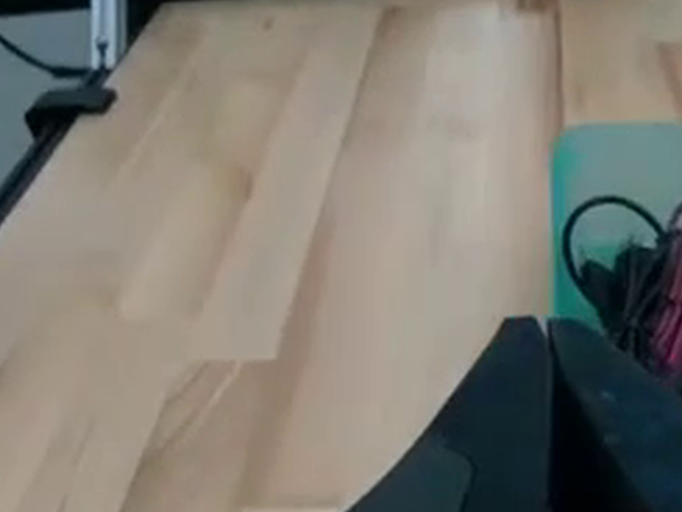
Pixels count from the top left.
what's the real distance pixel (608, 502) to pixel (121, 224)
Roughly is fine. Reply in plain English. About 0.49 m.
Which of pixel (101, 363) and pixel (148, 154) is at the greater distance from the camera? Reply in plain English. Pixel (148, 154) is the farther one.
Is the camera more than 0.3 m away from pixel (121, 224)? yes
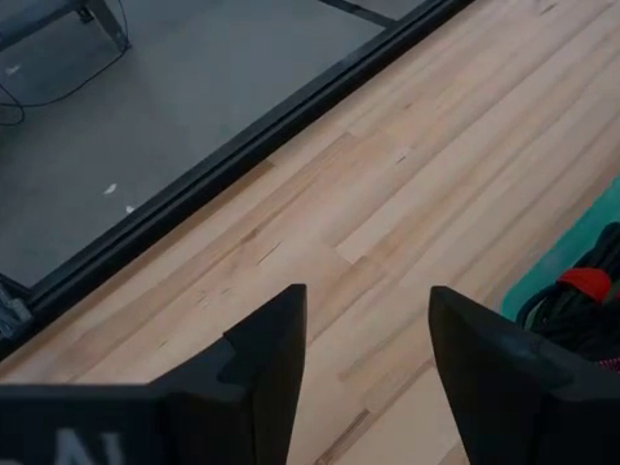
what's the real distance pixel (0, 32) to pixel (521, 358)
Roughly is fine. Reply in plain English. About 3.38 m.
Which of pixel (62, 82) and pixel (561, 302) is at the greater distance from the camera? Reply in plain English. Pixel (62, 82) is the farther one.
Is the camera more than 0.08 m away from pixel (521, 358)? no
